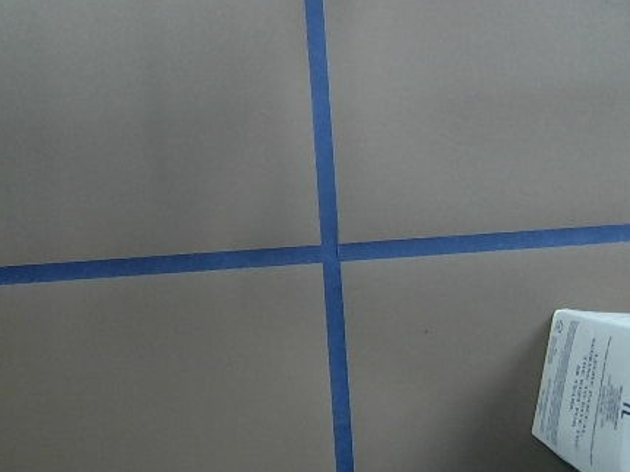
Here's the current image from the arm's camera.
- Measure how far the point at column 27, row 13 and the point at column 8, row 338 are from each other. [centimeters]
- 17 cm
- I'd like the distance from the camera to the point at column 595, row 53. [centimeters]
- 37 cm
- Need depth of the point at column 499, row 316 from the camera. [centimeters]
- 37 cm
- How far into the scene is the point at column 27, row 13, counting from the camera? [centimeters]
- 37 cm
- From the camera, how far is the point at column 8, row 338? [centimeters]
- 37 cm
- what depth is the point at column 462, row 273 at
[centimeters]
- 37 cm
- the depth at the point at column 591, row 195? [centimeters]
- 37 cm
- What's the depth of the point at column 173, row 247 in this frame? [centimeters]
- 37 cm
